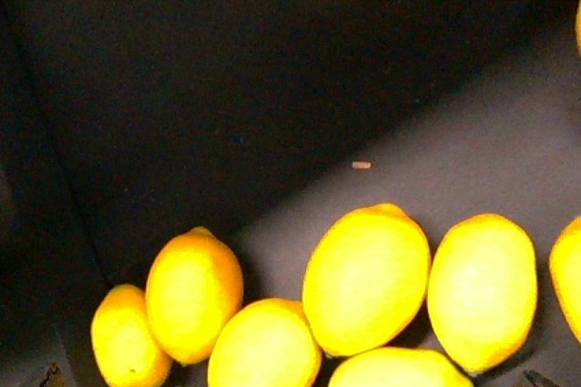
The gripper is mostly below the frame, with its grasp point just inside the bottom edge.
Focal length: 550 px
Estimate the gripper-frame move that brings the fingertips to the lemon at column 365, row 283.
right: 0.053 m, then down: 0.075 m, then forward: 0.155 m
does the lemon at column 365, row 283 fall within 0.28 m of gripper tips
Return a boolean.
true
